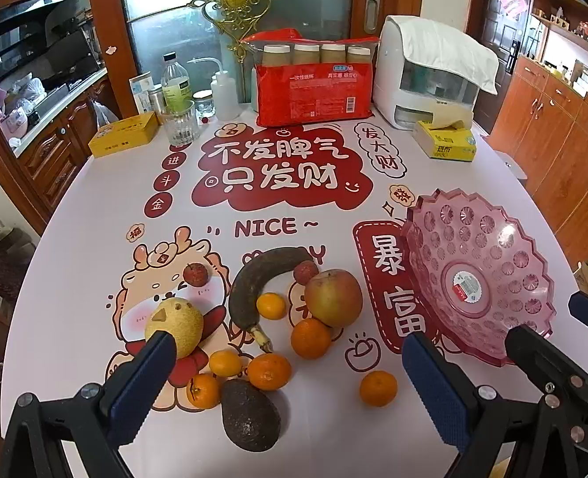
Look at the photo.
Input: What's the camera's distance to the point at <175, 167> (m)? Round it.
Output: About 0.51 metres.
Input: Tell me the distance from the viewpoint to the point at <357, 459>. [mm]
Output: About 213 millimetres.
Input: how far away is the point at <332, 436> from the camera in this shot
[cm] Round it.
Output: About 23 centimetres.
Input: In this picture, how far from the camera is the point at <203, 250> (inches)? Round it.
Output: About 15 inches.
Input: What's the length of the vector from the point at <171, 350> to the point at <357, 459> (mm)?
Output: About 250 millimetres.
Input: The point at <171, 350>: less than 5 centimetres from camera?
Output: No.
